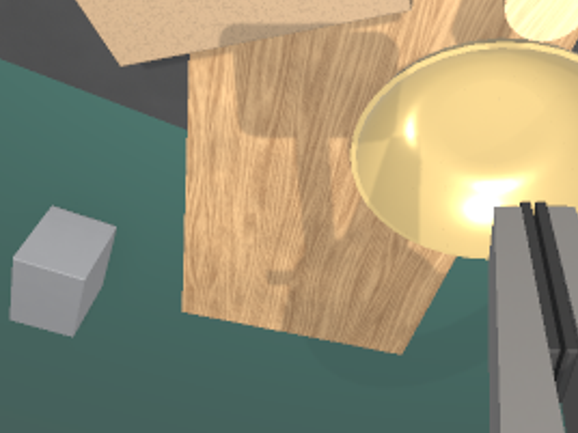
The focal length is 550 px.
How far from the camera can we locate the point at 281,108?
335 millimetres

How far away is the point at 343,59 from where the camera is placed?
0.297m

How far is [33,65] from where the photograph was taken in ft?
1.161

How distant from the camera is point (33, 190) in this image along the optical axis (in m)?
2.013

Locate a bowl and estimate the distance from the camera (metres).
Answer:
(497, 143), 0.312 metres

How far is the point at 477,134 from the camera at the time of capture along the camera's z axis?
0.310 m
